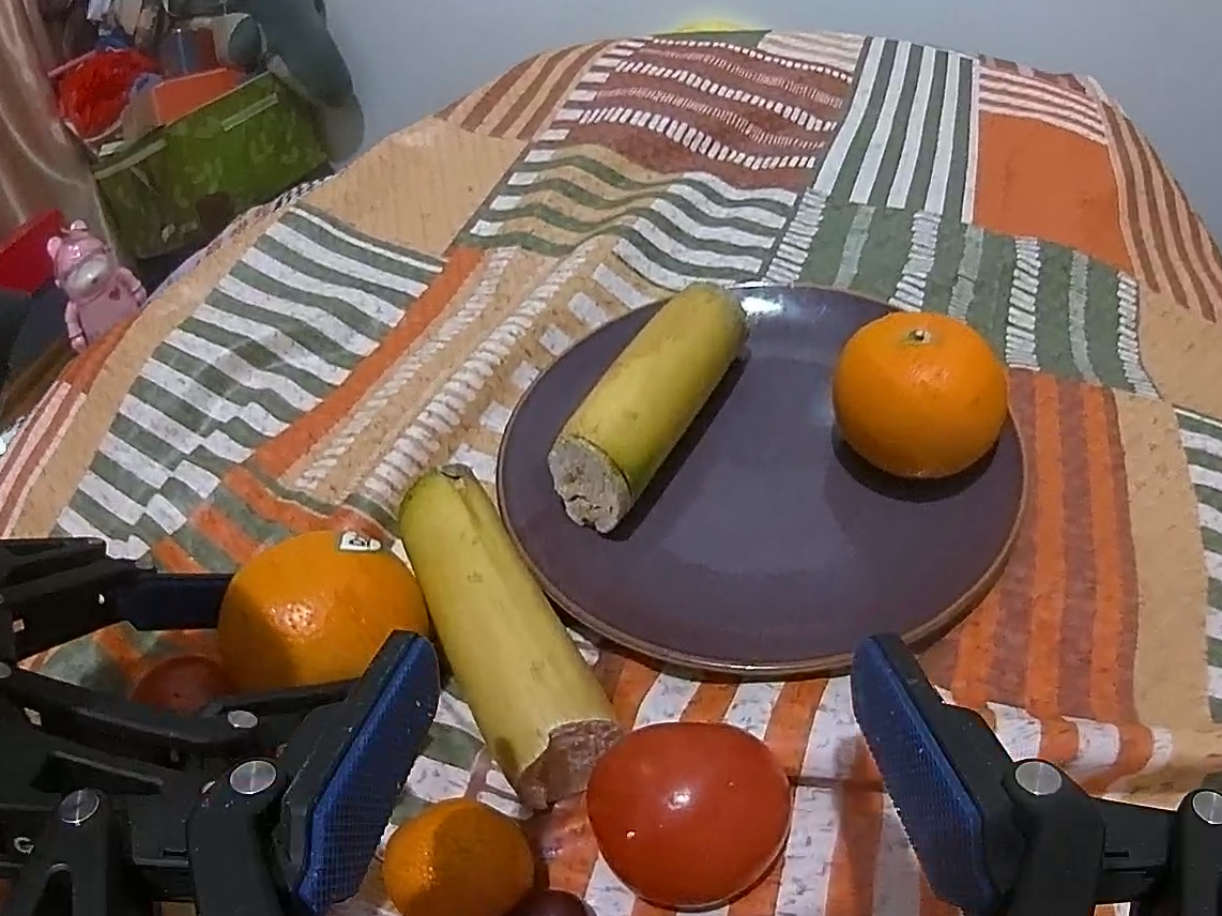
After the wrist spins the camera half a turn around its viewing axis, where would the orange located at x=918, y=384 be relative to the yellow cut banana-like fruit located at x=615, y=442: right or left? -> left
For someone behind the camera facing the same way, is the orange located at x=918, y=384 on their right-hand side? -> yes
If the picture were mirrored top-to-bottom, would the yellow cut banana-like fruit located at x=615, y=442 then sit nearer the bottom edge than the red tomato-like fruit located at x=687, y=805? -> yes
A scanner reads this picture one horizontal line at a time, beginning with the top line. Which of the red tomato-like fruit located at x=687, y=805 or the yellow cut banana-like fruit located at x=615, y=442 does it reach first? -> the yellow cut banana-like fruit
